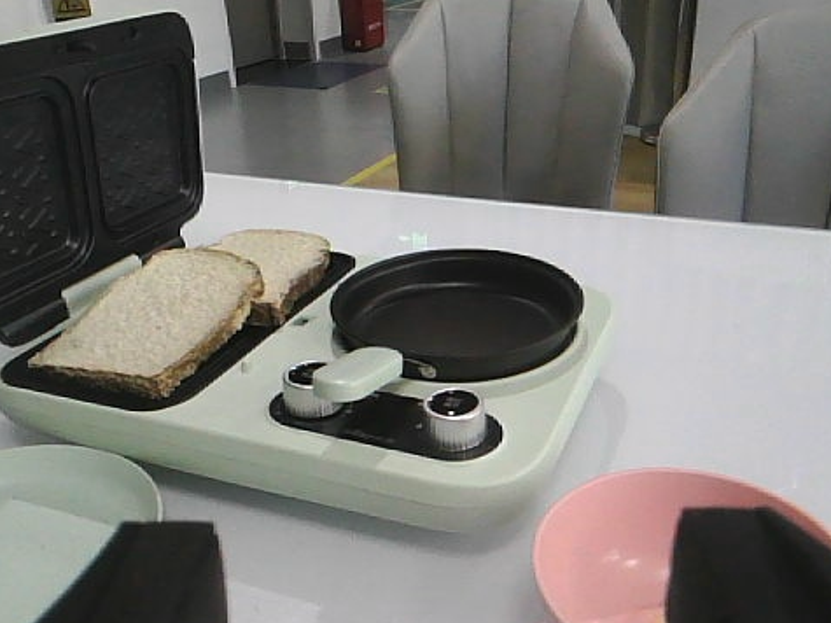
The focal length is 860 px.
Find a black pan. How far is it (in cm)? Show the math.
Location: (469, 314)
Endpoints: (333, 315), (578, 315)
Size in pixels = 578 − 333 = 245 px
Actual size ≈ 15.5 cm
Distance = focal length × actual size ÷ size in pixels = 860 × 15.5 ÷ 245 = 54.4 cm
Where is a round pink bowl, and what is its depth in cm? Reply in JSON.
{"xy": [604, 538], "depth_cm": 40.5}
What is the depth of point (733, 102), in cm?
124.3
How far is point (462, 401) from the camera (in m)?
0.440
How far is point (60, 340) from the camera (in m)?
0.541
